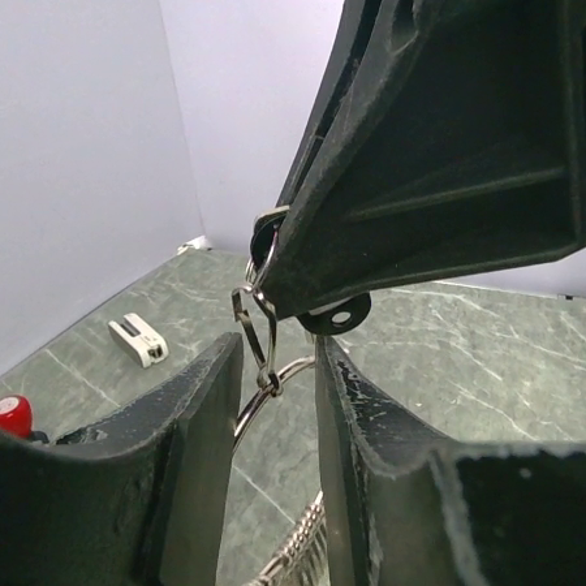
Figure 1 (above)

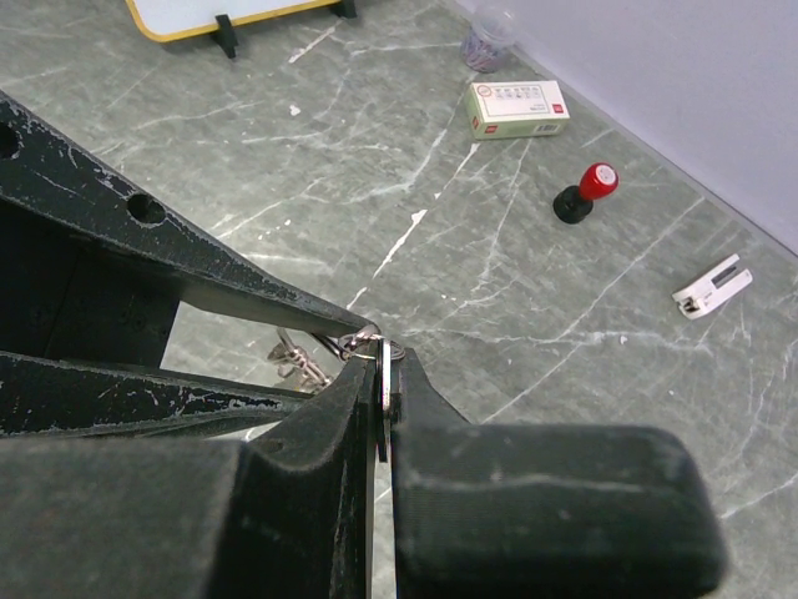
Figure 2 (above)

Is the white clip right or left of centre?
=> right
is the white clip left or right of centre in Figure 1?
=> left
